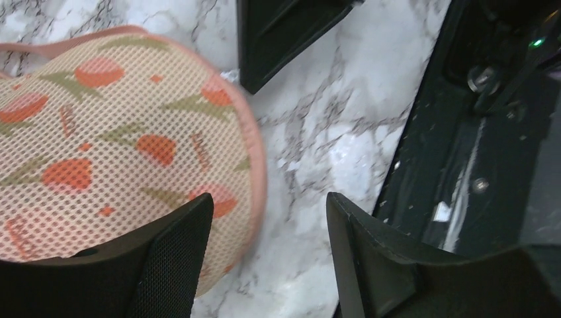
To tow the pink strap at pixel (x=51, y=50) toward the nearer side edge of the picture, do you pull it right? No.
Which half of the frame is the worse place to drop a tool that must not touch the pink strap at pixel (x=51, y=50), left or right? Left.
